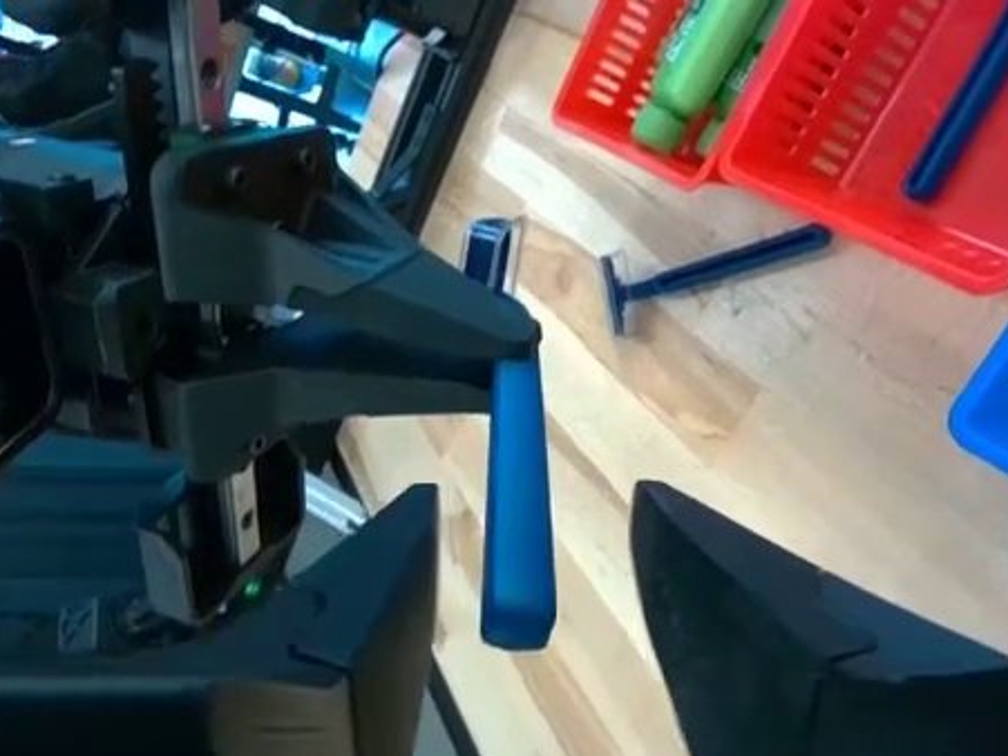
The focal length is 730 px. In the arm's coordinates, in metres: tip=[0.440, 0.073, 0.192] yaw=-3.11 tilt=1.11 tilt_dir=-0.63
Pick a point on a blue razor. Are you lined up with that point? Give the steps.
Blue razor: pixel (515, 504)
Spot straight below the gripper: (551, 523)
Gap right in the image ≈ -0.002 m
Gap up in the image ≈ 0.003 m
Image right, in the arm's axes = (cos(yaw), sin(yaw)) = (cos(-3.11), sin(-3.11)) = (-1.000, -0.032)
Image up, in the arm's axes = (-sin(yaw), cos(yaw)) = (0.032, -1.000)
Move = gap right × image right + gap up × image up = -0.002 × (-1.000, -0.032) + 0.003 × (0.032, -1.000) = (0.002, -0.003) m
Target = tip + move = (0.440, 0.073) + (0.002, -0.003) = (0.442, 0.070) m
Distance to move = √(0.002² + (-0.003)²) = 0.004 m
Lined up (within 0.02 m)? 0.004 < 0.02, so yes
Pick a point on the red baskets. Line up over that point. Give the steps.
Red baskets: pixel (888, 135)
Spot straight below the gripper: (551, 523)
Gap right in the image ≈ -0.036 m (measured in the arm's xy plane; from this camera angle, the point appears right of the landing spot)
Gap up in the image ≈ 0.150 m
Image right, in the arm's axes = (cos(yaw), sin(yaw)) = (cos(-3.11), sin(-3.11)) = (-1.000, -0.032)
Image up, in the arm's axes = (-sin(yaw), cos(yaw)) = (0.032, -1.000)
Move = gap right × image right + gap up × image up = -0.036 × (-1.000, -0.032) + 0.150 × (0.032, -1.000) = (0.041, -0.149) m
Target = tip + move = (0.440, 0.073) + (0.041, -0.149) = (0.481, -0.076) m
Distance to move = √(0.041² + (-0.149)²) = 0.155 m
Lined up before moving (within 0.02 m)? 0.155 ≥ 0.02, so no
